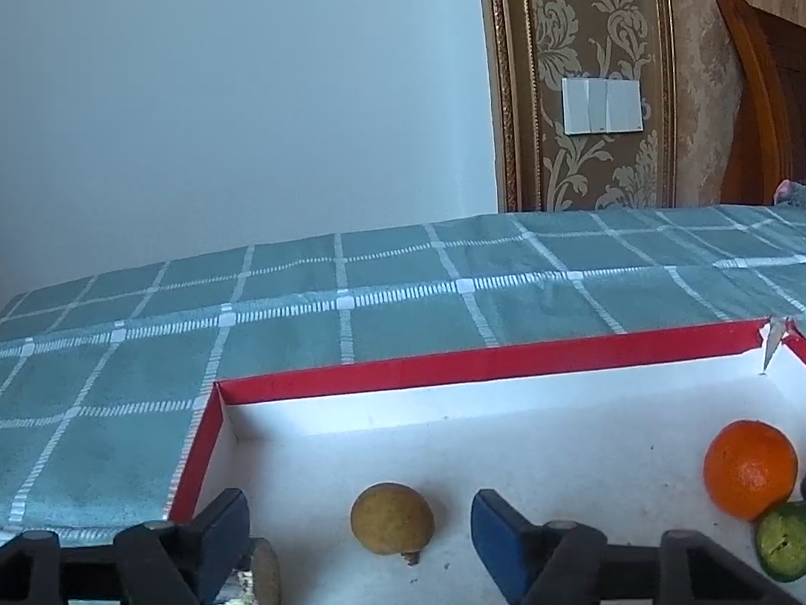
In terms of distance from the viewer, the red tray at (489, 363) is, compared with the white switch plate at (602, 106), closer.
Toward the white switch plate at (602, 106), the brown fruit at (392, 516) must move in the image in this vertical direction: up.
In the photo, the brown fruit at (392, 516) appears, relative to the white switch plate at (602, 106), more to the left.
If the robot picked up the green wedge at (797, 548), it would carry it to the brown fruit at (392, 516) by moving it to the left in the frame.
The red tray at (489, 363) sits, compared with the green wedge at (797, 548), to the left in the photo.
